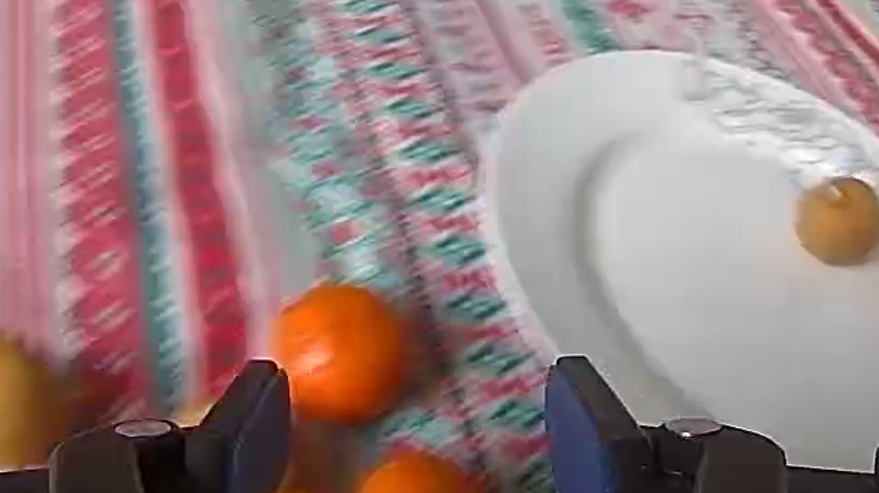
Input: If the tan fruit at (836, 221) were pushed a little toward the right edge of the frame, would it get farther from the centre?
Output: yes
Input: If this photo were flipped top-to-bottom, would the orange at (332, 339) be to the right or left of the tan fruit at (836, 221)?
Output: left
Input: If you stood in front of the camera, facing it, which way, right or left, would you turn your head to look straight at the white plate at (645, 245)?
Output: left
